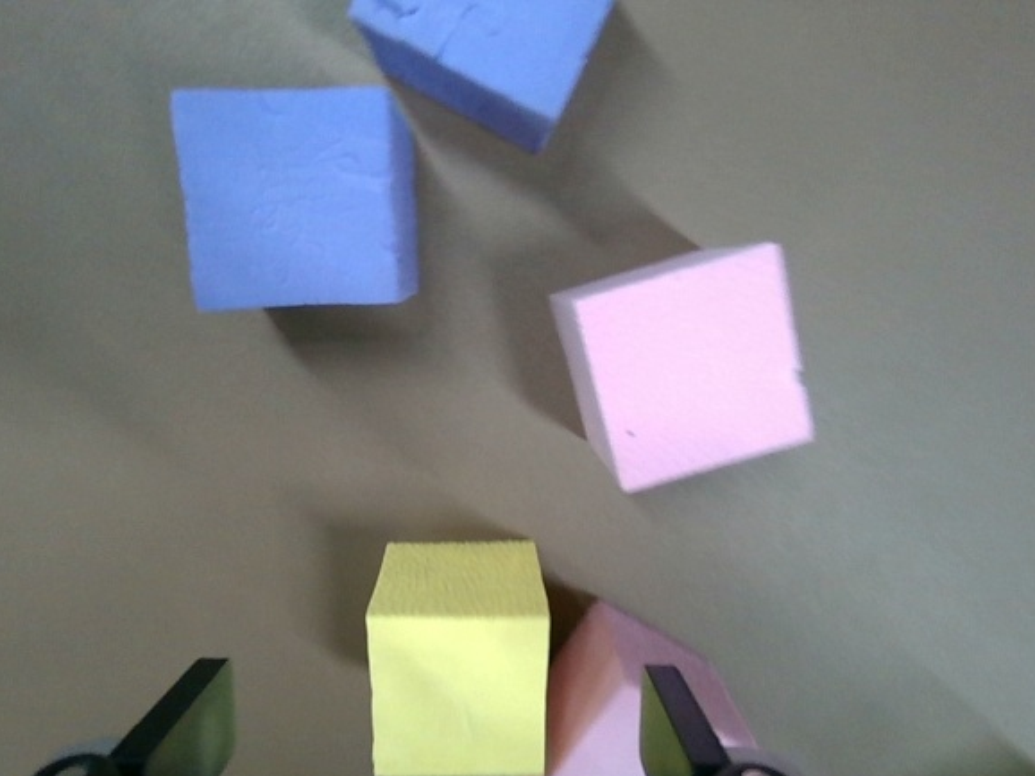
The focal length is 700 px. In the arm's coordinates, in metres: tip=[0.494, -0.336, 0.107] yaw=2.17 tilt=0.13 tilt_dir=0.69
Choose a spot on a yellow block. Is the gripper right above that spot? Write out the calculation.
Yellow block: at (459, 658)
Spot straight below the gripper: (452, 528)
Gap right in the picture ~ 0.003 m
Gap up in the picture ~ -0.022 m
Picture right, in the arm's axes = (cos(yaw), sin(yaw)) = (cos(2.17), sin(2.17)) = (-0.564, 0.826)
Picture up, in the arm's axes = (-sin(yaw), cos(yaw)) = (-0.826, -0.564)
Move = gap right * picture right + gap up * picture up = 0.003 * (-0.564, 0.826) + (-0.022) * (-0.826, -0.564) = (0.016, 0.015) m
Target = tip + move = (0.494, -0.336) + (0.016, 0.015) = (0.510, -0.321) m
Distance to move = sqrt(0.016**2 + 0.015**2) = 0.022 m
Lined up (within 0.02 m)? 0.022 >= 0.02, so no
